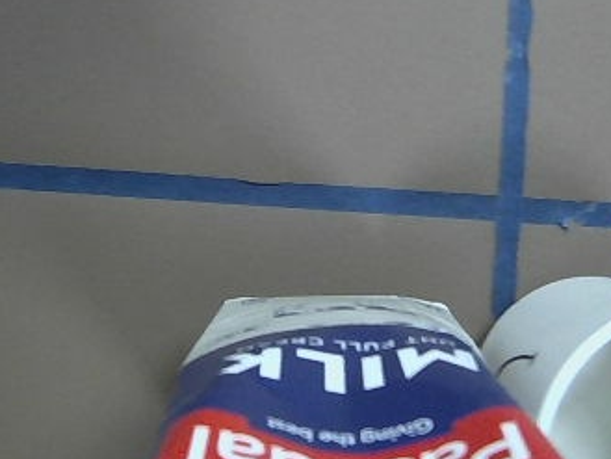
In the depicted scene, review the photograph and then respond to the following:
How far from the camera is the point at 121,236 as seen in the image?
1.055 ft

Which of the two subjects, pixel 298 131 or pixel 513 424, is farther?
pixel 298 131

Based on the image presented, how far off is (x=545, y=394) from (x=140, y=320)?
150mm

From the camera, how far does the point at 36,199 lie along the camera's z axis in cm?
31.9

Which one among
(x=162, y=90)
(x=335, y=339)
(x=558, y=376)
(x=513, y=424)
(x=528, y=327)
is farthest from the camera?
(x=162, y=90)

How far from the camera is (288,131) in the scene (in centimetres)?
32.3

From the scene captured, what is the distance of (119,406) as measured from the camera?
0.326 m

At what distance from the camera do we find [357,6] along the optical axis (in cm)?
32.2

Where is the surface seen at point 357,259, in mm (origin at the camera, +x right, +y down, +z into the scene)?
(20, 11, 328)

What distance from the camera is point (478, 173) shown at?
0.329 metres

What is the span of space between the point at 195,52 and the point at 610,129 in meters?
0.160

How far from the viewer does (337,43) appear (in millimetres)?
323

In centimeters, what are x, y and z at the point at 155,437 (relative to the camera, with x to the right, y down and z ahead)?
(-5.6, 7.8, 32.7)

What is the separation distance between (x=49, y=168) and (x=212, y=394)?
0.154 m

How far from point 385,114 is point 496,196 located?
0.173ft

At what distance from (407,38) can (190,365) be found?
0.529 ft

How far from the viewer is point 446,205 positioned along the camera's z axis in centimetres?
32.9

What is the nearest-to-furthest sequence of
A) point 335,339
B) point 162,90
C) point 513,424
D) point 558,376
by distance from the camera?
point 513,424
point 335,339
point 558,376
point 162,90

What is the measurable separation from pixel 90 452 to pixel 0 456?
0.033 meters

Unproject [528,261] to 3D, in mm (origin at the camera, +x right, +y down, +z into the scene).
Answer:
(84, 12, 332)

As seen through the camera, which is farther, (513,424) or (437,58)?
(437,58)

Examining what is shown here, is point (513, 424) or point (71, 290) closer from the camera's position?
point (513, 424)

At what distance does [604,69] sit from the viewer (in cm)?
33.0
